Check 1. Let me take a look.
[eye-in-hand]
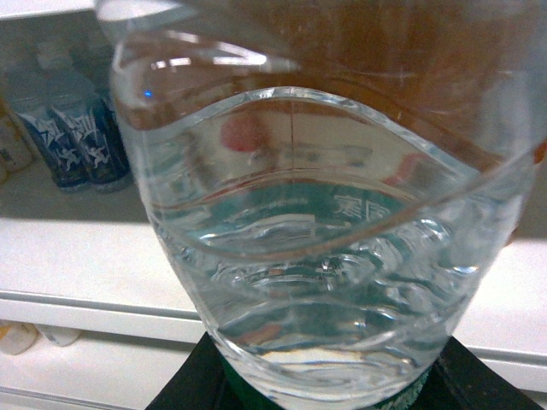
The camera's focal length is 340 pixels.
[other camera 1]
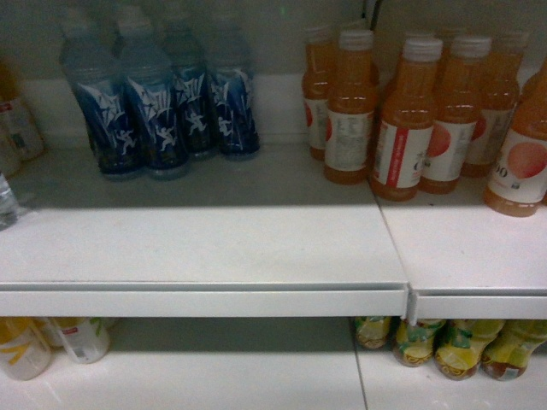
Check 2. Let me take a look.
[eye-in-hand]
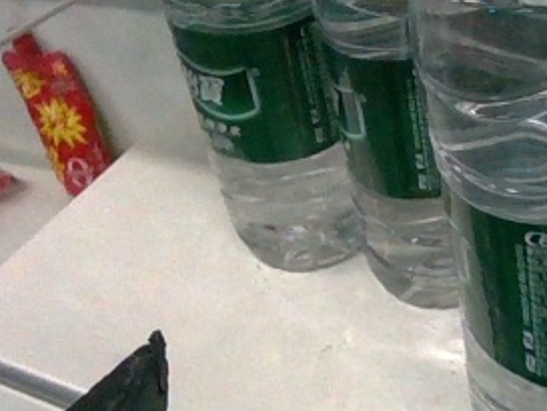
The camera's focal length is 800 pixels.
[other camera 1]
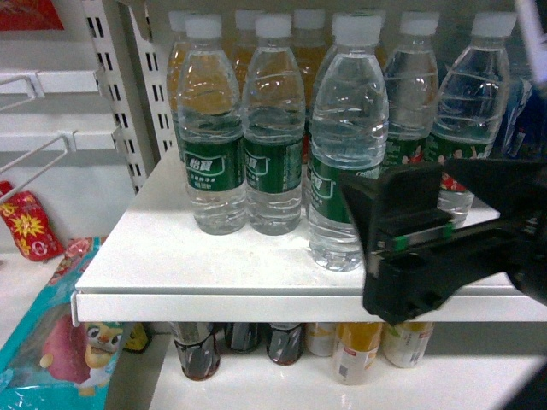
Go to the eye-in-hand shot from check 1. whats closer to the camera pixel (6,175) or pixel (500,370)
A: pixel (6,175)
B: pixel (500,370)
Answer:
B
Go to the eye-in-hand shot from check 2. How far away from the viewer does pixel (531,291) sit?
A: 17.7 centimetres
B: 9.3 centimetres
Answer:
A
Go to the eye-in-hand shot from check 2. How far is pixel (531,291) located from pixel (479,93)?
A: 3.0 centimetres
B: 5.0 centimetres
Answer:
B
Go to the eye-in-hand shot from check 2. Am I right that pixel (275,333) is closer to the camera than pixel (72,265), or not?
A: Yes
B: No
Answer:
A
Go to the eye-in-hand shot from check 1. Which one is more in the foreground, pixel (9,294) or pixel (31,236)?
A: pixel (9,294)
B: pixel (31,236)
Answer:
A
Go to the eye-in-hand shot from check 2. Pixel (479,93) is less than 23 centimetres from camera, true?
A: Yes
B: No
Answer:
A
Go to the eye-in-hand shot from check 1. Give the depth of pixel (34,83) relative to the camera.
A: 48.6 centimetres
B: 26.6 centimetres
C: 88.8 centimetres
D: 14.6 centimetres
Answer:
A
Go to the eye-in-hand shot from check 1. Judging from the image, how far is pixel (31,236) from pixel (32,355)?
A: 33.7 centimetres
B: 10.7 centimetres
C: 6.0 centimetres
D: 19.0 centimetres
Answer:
A
